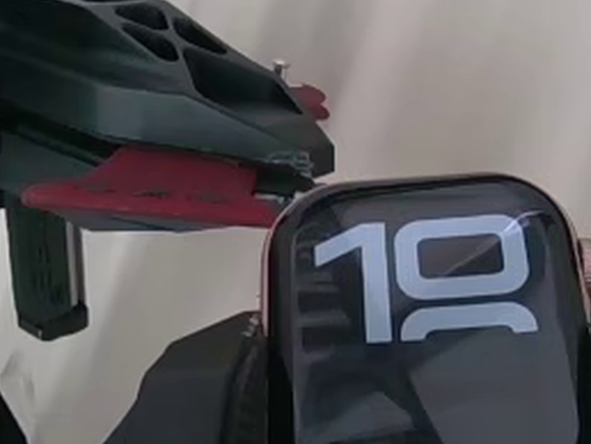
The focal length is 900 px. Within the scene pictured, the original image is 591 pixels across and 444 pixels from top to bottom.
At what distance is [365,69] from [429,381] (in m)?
0.185

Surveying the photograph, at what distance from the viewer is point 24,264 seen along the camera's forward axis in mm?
163

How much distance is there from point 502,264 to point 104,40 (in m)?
0.056

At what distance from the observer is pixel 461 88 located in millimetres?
231

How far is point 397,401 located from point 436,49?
167mm

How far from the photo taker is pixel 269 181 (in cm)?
12.1

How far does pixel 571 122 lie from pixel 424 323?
0.120m

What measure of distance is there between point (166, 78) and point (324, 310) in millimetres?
37

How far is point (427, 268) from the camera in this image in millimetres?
98

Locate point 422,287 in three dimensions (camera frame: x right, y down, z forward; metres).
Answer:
(0.014, 0.007, 0.097)

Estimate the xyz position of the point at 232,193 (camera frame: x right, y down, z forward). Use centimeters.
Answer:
(-0.8, -0.4, 12.1)

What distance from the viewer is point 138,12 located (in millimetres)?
121

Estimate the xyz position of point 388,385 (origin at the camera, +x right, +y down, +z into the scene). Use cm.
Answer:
(0.9, 1.7, 9.2)

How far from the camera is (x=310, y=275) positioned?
10.0 cm

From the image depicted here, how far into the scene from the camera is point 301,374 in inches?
3.68

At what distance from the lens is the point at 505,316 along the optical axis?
94mm

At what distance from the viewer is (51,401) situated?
38.7 centimetres

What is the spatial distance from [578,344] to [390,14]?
18.5cm
